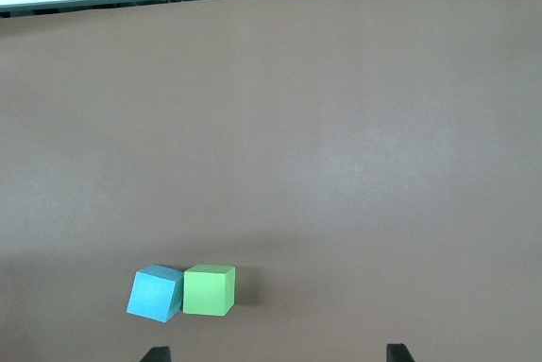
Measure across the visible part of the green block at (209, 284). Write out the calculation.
Real size ≈ 7.2 cm
Edges: (209, 265), (209, 315)
Apparent size = 315 − 265 = 50 px
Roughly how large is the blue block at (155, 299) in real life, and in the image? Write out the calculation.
Real size ≈ 7.7 cm
Edges: (151, 319), (164, 267)
Apparent size = √((164 − 151)² + (319 − 267)²) = 54 px
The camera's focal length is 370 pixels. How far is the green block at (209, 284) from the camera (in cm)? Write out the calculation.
Distance from the camera = focal length × real size ÷ apparent size = 370 × 7.2 ÷ 50 = 53.3 cm
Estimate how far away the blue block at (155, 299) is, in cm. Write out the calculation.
Distance from the camera = focal length × real size ÷ apparent size = 370 × 7.7 ÷ 54 = 52.8 cm
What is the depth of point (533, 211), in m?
0.562
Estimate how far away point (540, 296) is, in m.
0.568
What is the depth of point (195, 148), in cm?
56.6
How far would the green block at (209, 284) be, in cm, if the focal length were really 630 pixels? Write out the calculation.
Distance from the camera = focal length × real size ÷ apparent size = 630 × 7.2 ÷ 50 = 90.7 cm
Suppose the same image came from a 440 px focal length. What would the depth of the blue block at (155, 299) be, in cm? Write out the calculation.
Distance from the camera = focal length × real size ÷ apparent size = 440 × 7.7 ÷ 54 = 62.7 cm
